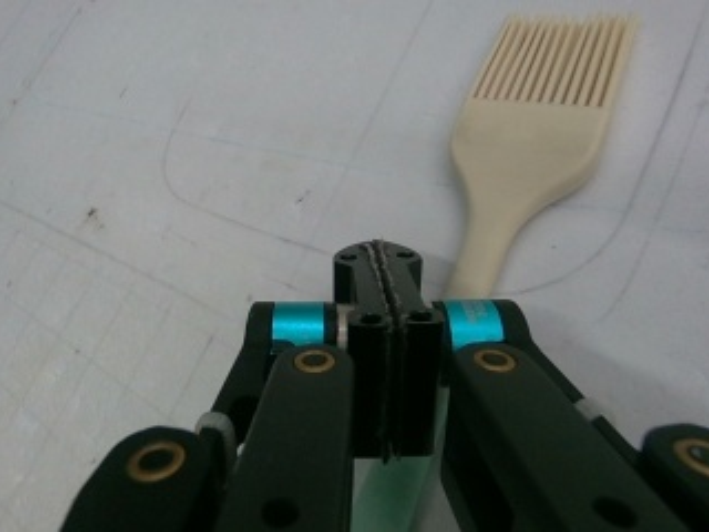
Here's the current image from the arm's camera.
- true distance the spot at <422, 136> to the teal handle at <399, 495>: 0.08m.
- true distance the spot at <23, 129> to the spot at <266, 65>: 0.14m.
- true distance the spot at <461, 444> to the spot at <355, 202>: 0.07m.
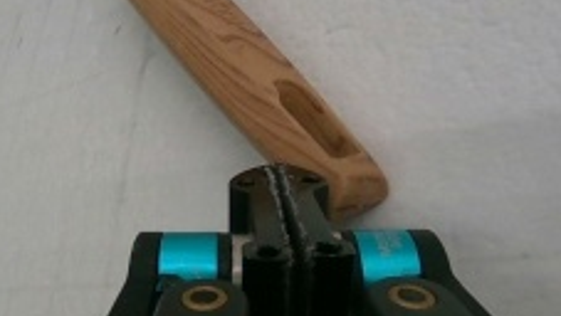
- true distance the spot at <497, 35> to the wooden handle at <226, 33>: 0.05m.
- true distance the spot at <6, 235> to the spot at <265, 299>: 0.12m.
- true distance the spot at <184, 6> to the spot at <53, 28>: 0.10m.
